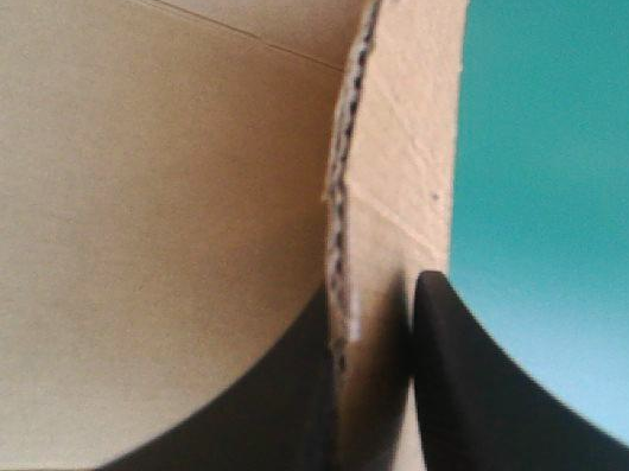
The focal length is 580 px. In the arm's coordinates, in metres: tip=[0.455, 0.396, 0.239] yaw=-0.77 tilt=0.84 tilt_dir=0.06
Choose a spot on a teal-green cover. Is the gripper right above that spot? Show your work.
Teal-green cover: pixel (571, 236)
Where the gripper would land: (163, 298)
Error right in the picture ~ 0.238 m
Error up in the picture ~ 0.041 m
Picture right, in the arm's axes = (cos(yaw), sin(yaw)) = (cos(-0.77), sin(-0.77)) = (0.718, -0.696)
Picture up, in the arm's axes = (-sin(yaw), cos(yaw)) = (0.696, 0.718)
Move = error right * picture right + error up * picture up = 0.238 * (0.718, -0.696) + 0.041 * (0.696, 0.718) = (0.199, -0.136) m
Target = tip + move = (0.455, 0.396) + (0.199, -0.136) = (0.654, 0.260) m
Length of the move = sqrt(0.199**2 + (-0.136)**2) = 0.241 m
Lined up (within 0.02 m)? 0.241 >= 0.02, so no
